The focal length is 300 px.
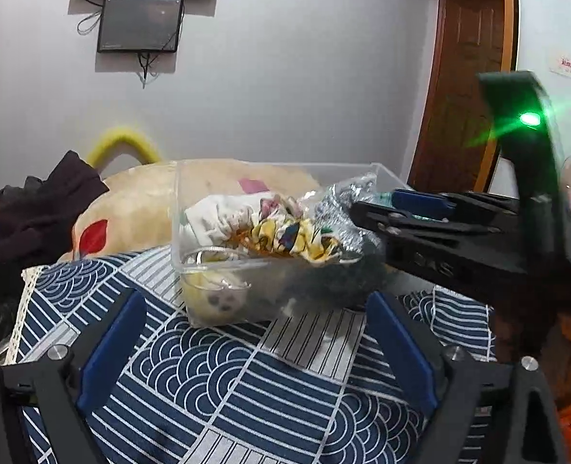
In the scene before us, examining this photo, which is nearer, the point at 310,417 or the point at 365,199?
the point at 310,417

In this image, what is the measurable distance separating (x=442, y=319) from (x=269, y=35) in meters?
1.57

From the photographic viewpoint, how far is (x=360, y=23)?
1501 mm

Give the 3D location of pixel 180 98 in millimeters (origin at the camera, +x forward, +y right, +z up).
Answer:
(1305, -516, 664)

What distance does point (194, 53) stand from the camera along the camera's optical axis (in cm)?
121.4

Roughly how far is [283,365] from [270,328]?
3.5cm

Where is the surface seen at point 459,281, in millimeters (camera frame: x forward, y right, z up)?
(115, 78, -23)

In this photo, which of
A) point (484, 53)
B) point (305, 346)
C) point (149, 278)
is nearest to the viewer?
point (305, 346)

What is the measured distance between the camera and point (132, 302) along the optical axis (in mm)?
95

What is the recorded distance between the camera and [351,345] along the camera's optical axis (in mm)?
227

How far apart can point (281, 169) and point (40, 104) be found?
1.42m

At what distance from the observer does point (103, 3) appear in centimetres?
83.1

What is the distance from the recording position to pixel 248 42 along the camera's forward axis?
4.269 feet

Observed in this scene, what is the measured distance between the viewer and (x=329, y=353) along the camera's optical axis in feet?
0.72

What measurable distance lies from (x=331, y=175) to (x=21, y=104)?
4.989 ft

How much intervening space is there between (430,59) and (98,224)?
2399mm

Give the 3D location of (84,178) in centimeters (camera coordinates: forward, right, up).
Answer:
(64.5, -53.1, 13.4)

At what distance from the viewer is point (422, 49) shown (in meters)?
1.81

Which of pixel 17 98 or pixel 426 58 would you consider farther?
pixel 426 58

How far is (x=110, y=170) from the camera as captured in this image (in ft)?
4.29

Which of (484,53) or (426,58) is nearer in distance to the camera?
(484,53)

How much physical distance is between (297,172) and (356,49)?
1710mm

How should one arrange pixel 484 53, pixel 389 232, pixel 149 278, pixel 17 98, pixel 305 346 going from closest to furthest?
pixel 389 232
pixel 305 346
pixel 149 278
pixel 17 98
pixel 484 53
